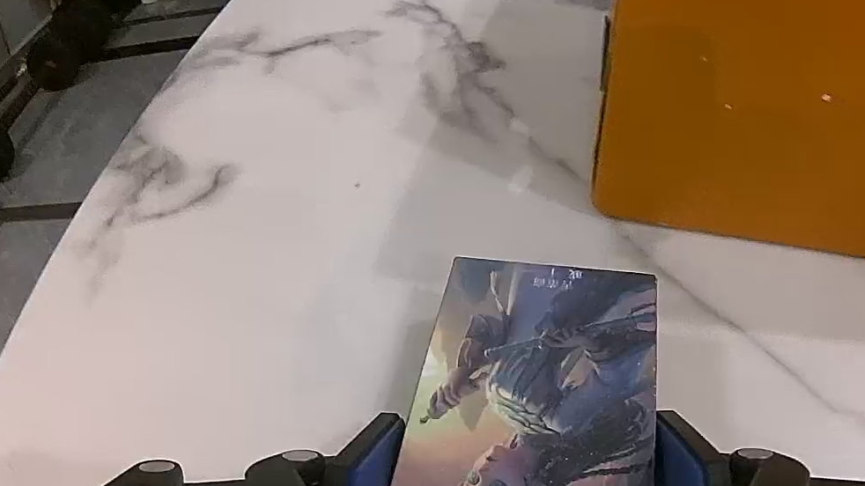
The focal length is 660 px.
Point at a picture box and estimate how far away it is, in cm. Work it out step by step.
Location: (541, 412)
Opposite edges: (408, 422), (653, 444)
Apparent size = sqrt((653 - 408)**2 + (444 - 422)**2) = 246 px
Real size ~ 5.2 cm
Depth = focal length * real size / apparent size = 660 * 5.2 / 246 = 14.0 cm
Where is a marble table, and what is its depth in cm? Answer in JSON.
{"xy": [285, 174], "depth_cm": 24.1}
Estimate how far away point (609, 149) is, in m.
0.21
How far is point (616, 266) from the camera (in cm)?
21.4
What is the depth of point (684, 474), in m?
0.12
